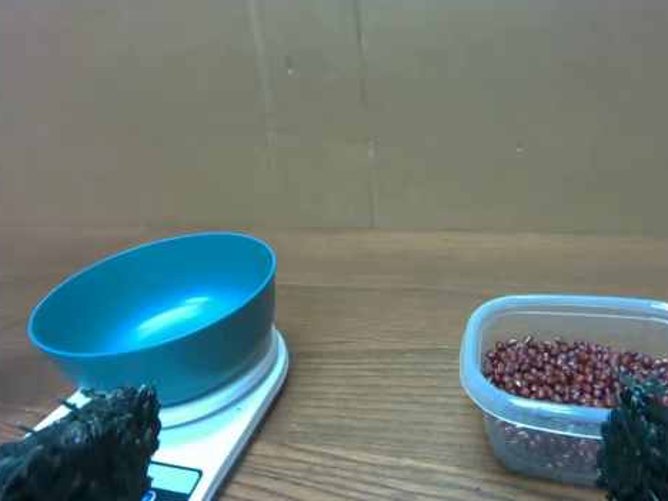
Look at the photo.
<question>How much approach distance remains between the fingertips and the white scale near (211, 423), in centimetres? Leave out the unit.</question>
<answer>16.3</answer>
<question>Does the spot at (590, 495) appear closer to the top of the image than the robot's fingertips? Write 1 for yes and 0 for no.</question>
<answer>0</answer>
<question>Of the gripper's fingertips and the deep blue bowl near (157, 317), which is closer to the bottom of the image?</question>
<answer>the gripper's fingertips</answer>
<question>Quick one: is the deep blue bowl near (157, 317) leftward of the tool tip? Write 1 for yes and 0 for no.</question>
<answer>1</answer>
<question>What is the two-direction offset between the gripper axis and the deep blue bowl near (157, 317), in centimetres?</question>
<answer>20.2 to the left, then 15.6 down</answer>
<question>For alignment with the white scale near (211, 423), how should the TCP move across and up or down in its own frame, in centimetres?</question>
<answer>12.1 to the left, then 17.3 down</answer>
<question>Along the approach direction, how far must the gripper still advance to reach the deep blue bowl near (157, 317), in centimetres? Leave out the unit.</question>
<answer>26.5</answer>
